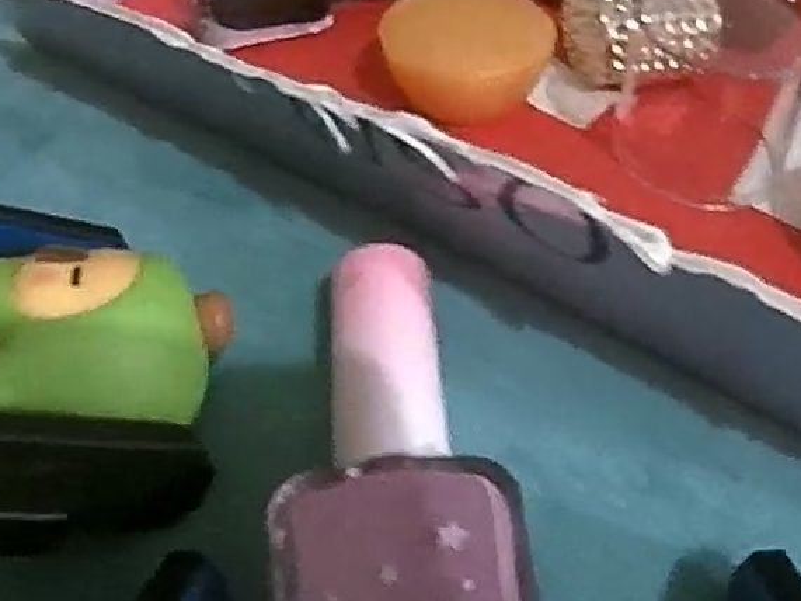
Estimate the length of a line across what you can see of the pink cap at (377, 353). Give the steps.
Physical size ≈ 1.6 cm
Edge pixels: (331, 359), (437, 347)
Size in pixels = sqrt((437 - 331)^2 + (359 - 347)^2) = 107 px
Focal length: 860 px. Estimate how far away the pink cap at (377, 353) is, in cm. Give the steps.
Depth = focal length * physical size / size in pixels = 860 * 1.6 / 107 = 12.9 cm
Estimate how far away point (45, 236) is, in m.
0.138
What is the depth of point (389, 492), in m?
0.111
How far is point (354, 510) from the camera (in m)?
0.109
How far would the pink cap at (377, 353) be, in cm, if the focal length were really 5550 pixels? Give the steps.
Depth = focal length * physical size / size in pixels = 5550 * 1.6 / 107 = 83.0 cm
